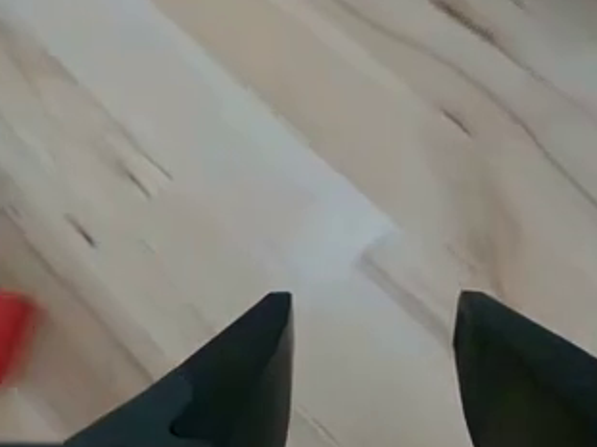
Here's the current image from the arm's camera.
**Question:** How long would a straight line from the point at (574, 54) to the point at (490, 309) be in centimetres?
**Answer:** 17.6 cm

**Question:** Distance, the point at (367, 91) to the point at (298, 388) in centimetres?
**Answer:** 11.3 cm

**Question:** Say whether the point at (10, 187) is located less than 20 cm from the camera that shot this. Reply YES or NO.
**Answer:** NO

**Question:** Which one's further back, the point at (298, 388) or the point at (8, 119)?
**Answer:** The point at (8, 119)

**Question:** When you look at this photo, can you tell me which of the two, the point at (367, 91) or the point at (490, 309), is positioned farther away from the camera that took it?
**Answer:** The point at (367, 91)

